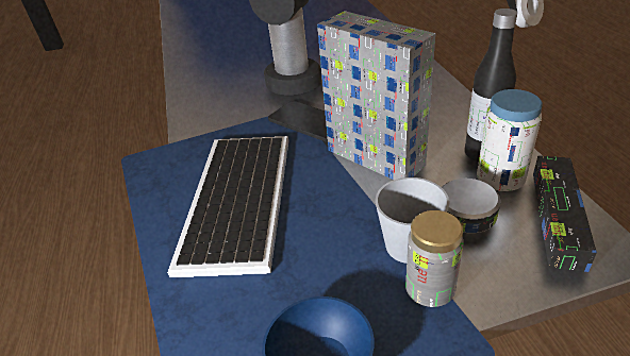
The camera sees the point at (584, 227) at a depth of 57.2 centimetres.
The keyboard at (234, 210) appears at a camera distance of 68.9 centimetres.
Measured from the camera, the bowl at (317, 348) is 51.6 centimetres away.
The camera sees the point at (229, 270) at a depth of 60.9 centimetres.
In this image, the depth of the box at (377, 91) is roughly 66.6 centimetres.
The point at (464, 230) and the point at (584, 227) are 14.7 centimetres apart.
